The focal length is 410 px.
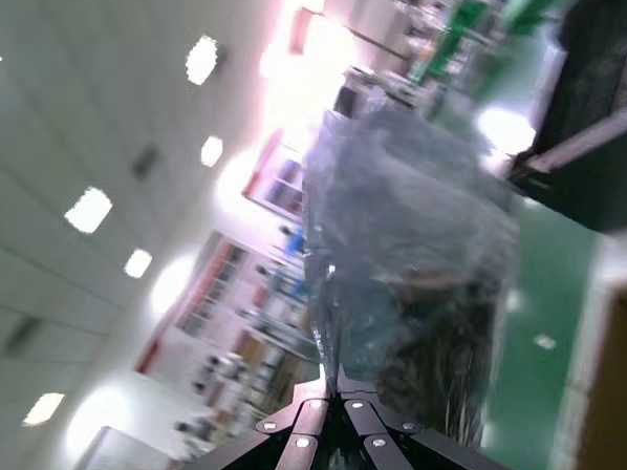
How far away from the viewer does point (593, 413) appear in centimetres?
26.0

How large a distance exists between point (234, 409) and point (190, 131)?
4.605 meters

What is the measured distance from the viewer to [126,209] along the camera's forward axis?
6142 mm

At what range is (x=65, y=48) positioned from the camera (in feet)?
11.767

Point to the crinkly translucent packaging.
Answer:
(403, 218)

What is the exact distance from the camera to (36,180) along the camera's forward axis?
4.061 meters

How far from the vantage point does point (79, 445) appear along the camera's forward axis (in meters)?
7.136

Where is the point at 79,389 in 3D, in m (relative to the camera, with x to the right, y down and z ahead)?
(-4.226, 2.789, 7.431)

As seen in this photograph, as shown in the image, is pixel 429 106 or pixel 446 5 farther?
pixel 429 106

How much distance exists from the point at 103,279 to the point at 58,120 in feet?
10.747

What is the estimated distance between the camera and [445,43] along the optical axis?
5.284 metres

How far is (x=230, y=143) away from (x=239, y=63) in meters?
1.980

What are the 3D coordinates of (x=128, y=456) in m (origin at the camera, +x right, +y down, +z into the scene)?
(-3.184, 3.817, 7.105)

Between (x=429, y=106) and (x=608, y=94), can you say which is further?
(x=429, y=106)

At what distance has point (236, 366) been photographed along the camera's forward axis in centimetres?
694.4

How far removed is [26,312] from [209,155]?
14.144 feet

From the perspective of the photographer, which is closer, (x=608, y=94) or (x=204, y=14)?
(x=608, y=94)

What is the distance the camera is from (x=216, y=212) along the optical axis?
8.644 meters
